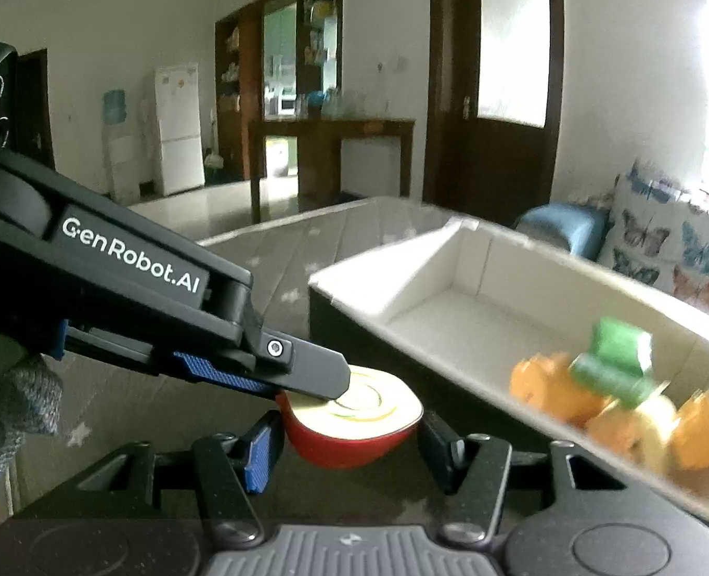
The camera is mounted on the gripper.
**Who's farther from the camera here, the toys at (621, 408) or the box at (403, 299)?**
the box

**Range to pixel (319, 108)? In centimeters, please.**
256.8 cm

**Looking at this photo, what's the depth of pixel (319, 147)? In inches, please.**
112.8 in

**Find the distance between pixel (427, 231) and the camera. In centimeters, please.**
56.9 cm

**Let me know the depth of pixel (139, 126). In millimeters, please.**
3507 mm

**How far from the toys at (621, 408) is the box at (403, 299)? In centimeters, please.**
20.2 cm

